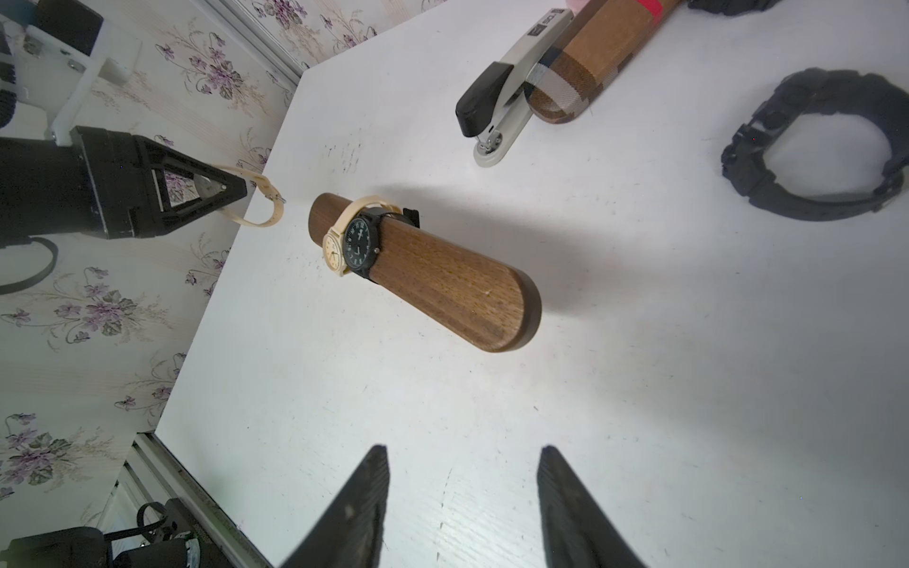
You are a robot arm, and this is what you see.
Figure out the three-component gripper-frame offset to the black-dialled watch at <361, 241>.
7.8 centimetres left, 0.2 centimetres up, 17.6 centimetres forward
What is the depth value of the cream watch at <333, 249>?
27.6 centimetres
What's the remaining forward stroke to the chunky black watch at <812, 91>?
13.4 centimetres
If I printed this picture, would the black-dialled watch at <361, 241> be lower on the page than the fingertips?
no
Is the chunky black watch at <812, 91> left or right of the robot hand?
right
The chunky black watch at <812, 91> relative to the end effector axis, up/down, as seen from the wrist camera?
9.7 centimetres up
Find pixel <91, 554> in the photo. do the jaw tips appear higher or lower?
higher
